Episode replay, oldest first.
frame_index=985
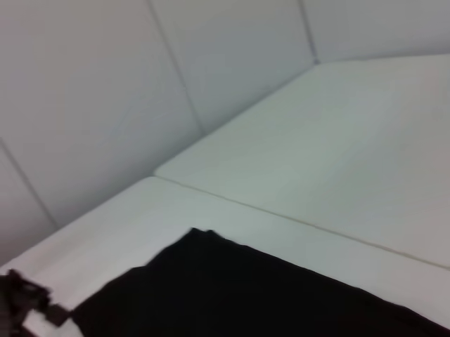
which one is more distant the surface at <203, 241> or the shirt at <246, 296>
The surface at <203, 241>
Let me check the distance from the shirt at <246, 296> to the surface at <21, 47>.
About 0.615 m
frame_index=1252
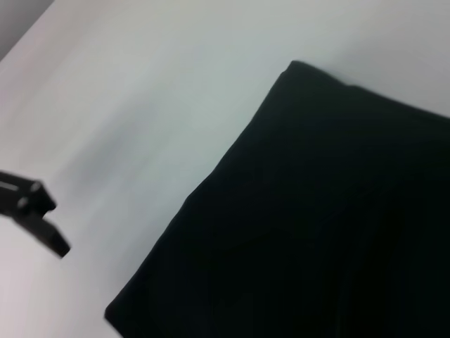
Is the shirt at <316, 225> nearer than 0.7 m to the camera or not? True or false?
True
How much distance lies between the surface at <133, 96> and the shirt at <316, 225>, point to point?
About 0.244 m
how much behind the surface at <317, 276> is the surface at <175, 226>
About 0.067 m
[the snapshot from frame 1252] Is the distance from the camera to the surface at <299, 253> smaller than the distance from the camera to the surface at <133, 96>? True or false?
True
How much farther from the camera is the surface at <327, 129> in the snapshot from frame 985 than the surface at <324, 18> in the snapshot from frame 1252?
0.437 m
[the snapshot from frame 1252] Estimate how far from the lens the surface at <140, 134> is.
About 0.397 m
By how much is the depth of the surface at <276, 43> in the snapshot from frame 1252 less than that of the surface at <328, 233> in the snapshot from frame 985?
0.158 m
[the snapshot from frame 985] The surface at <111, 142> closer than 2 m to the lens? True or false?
True
